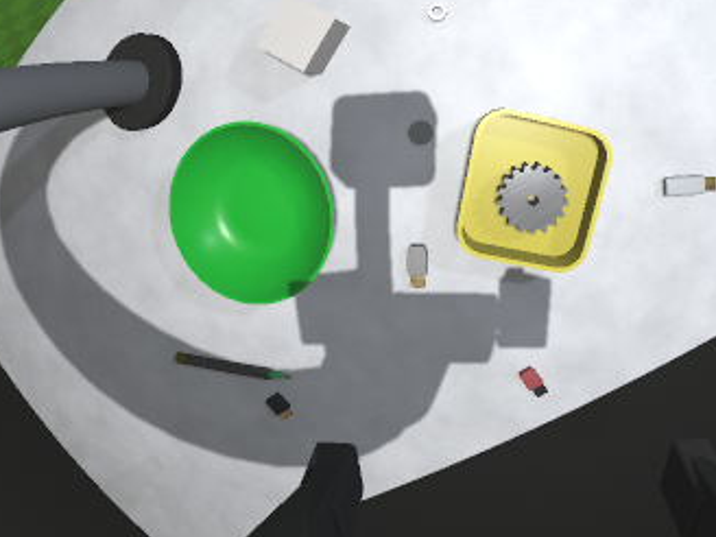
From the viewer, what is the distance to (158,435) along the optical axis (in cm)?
57.3

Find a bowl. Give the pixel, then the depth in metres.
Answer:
(252, 212), 0.434 metres

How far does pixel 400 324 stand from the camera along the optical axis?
44.3 cm

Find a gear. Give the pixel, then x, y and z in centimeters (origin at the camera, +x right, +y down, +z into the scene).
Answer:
(538, 206), at (13.7, -4.9, 35.5)

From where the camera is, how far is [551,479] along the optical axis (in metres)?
1.276

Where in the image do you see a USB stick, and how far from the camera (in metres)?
[688, 184], 0.331 metres

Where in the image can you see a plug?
(418, 265)

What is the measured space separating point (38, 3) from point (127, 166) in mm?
280

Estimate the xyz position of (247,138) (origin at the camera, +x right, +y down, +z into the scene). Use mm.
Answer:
(-95, -107, 394)

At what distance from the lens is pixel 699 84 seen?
309 millimetres

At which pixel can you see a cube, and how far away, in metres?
(302, 36), 0.334 metres

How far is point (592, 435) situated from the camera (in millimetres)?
1194

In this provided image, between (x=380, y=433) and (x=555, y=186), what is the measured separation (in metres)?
0.306

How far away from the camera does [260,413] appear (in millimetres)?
518

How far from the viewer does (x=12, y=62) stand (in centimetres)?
52.0

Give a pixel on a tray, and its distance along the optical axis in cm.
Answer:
[544, 149], 36.0 cm

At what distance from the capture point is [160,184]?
45.1cm

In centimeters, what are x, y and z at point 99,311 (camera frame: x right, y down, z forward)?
(-30.9, 4.3, 52.4)
